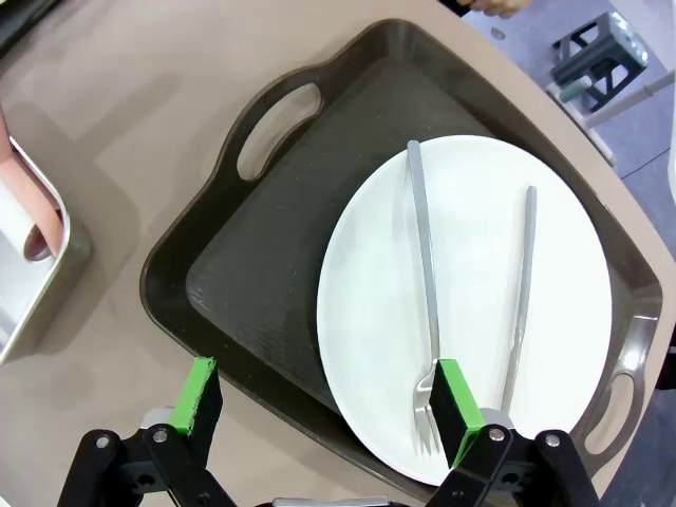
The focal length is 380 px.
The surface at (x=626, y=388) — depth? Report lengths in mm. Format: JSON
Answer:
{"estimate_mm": 300}
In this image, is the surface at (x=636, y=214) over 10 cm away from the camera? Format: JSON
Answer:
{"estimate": true}
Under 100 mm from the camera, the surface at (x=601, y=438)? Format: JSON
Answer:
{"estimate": false}
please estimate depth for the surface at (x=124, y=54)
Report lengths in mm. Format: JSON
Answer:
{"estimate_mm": 240}
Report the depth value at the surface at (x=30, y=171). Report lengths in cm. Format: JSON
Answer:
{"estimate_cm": 16.8}
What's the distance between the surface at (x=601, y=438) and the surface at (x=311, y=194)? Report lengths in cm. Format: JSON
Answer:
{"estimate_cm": 35.7}
